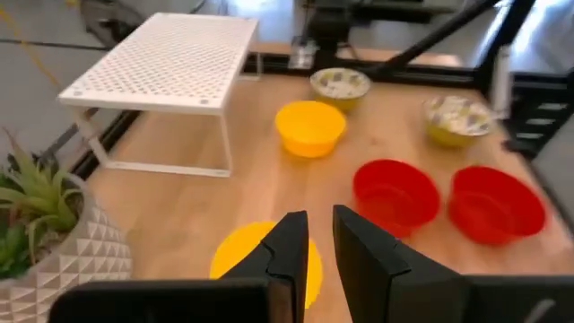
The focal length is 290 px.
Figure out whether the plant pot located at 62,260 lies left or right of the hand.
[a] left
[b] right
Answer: a
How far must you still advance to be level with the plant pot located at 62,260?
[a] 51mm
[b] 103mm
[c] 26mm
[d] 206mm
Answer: b
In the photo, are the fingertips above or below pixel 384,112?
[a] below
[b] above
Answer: a
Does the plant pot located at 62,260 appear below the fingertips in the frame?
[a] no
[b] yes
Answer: b
